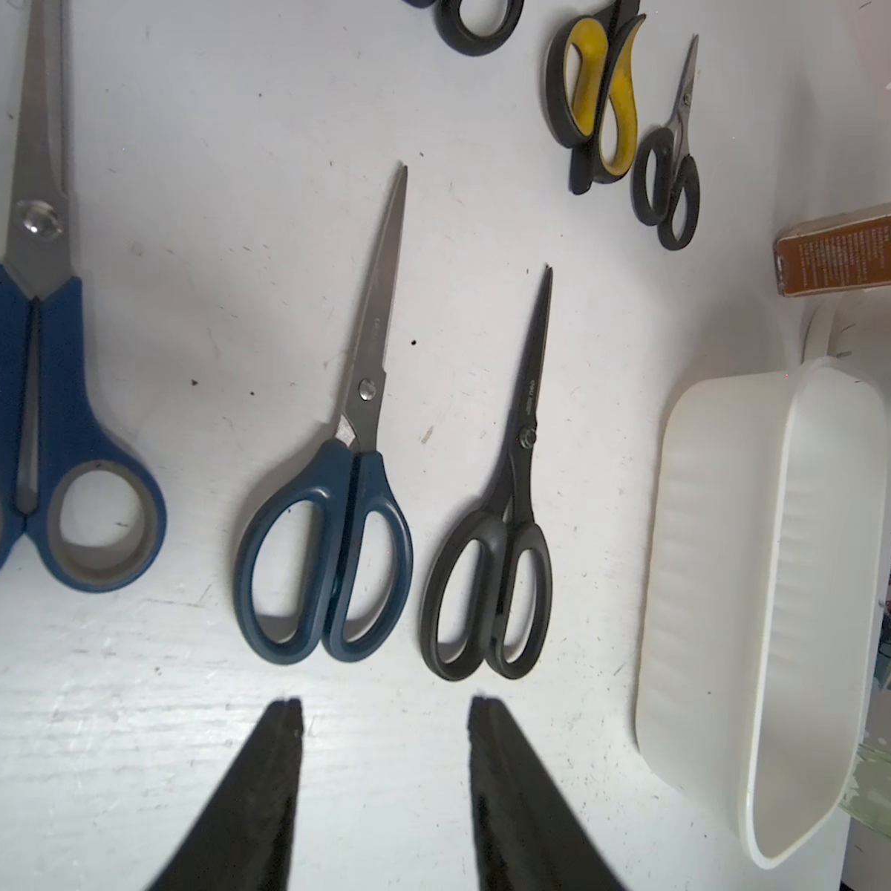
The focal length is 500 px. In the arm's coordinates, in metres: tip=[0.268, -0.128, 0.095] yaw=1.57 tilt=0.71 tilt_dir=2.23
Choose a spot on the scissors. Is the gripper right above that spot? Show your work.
Scissors: at (33, 317)
Spot straight below the gripper: (256, 596)
Error right in the picture ≈ -0.054 m
Error up in the picture ≈ 0.078 m
Picture right, in the arm's axes = (cos(yaw), sin(yaw)) = (cos(1.57), sin(1.57)) = (0.001, 1.000)
Picture up, in the arm's axes = (-sin(yaw), cos(yaw)) = (-1.000, 0.001)
Move = error right * picture right + error up * picture up = -0.054 * (0.001, 1.000) + 0.078 * (-1.000, 0.001) = (-0.078, -0.054) m
New position = tip + move = (0.268, -0.128) + (-0.078, -0.054) = (0.190, -0.182) m
Length of the move = sqrt((-0.078)^2 + (-0.054)^2) = 0.095 m
Lined up (within 0.02 m)? 0.095 >= 0.02, so no
